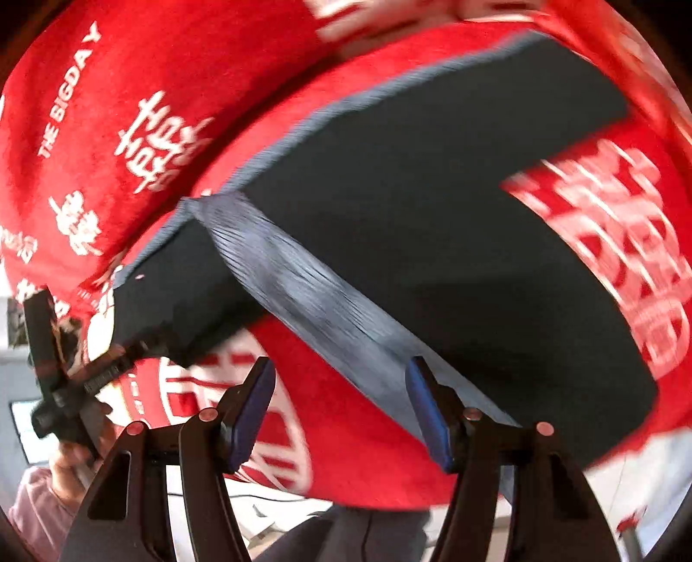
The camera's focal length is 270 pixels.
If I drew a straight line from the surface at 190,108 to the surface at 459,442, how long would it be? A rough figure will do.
0.38 m
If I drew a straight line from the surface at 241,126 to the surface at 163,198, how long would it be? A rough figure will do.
0.19 m
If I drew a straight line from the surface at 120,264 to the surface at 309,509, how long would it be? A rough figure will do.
1.04 m
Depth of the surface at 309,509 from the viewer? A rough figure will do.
0.79 m
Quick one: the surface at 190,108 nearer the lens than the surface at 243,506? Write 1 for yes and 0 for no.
1
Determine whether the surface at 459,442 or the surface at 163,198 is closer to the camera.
the surface at 459,442
